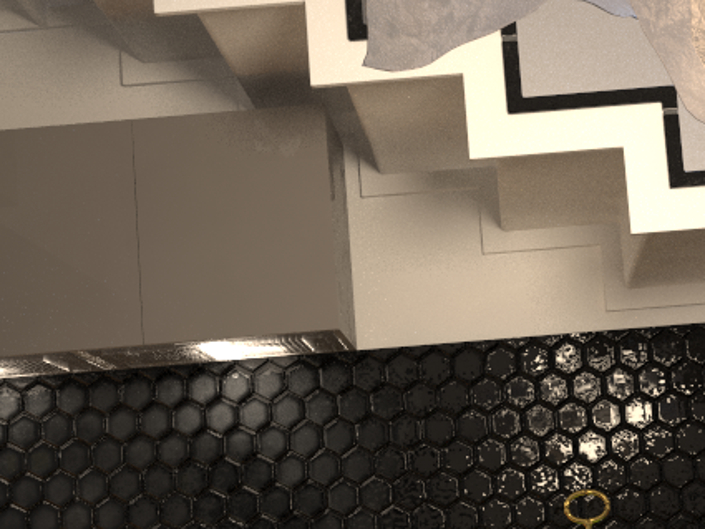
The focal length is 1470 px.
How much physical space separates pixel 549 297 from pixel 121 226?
3.44ft

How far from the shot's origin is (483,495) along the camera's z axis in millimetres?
3556

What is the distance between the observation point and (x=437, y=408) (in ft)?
11.8

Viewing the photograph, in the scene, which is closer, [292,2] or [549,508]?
[292,2]

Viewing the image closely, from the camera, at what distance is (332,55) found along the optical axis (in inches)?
114

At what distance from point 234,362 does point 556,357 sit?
801 mm

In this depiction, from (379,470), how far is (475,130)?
3.59 ft

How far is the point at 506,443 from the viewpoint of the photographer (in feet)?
11.7

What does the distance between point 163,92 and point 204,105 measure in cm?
11

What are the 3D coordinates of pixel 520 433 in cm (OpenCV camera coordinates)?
(41, 42, 358)

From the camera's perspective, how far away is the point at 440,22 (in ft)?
4.60

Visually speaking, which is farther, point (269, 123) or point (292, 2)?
point (269, 123)

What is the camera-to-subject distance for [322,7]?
9.56 ft

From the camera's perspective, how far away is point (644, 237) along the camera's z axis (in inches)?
120

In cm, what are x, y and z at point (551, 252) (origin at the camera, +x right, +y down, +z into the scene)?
(50, -3, 367)

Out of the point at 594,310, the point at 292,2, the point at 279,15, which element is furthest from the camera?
the point at 594,310

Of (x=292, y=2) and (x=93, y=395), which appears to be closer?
(x=292, y=2)

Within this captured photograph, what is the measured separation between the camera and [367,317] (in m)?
3.70

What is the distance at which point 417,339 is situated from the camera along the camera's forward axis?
3.67 m

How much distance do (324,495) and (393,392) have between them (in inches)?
12.0

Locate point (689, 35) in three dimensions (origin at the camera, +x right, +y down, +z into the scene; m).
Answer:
(0.32, -0.22, 1.39)

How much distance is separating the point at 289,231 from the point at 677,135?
0.99 m

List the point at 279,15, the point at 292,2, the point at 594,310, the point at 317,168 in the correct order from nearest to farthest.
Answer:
the point at 292,2 < the point at 279,15 < the point at 317,168 < the point at 594,310
